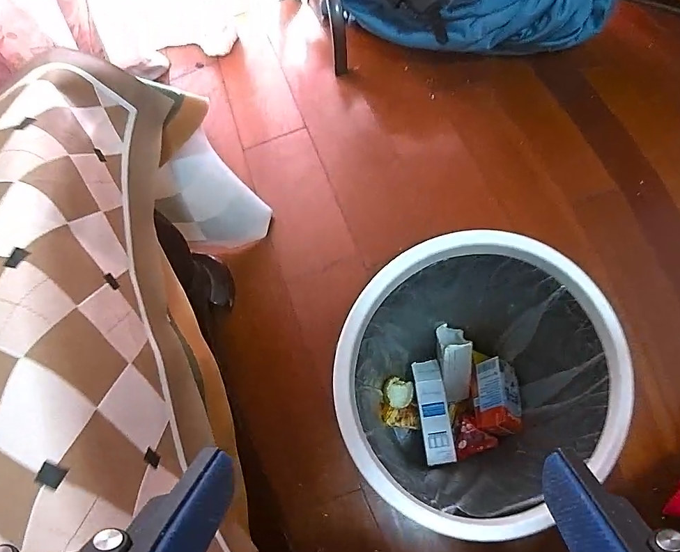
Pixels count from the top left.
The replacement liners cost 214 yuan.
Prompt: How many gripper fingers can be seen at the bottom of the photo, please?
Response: Two gripper fingers can be seen.

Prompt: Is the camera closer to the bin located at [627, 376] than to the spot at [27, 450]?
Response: no

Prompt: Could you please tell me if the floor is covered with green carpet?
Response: No, the floor is reddish-brown and looks like wood.

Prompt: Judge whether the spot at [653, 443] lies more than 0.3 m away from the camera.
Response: yes

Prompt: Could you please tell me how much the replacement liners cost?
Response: The replacement liners cost 214 yuan.

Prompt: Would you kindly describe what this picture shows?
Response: A round white-rimmed bin with a dark liner holds some discarded packaging on a reddish-brown wooden floor, beside a brown and white checked cloth, with gripper fingers at the bottom edge and a blue fabric item at the top.

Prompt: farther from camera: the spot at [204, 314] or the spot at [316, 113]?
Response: the spot at [316, 113]

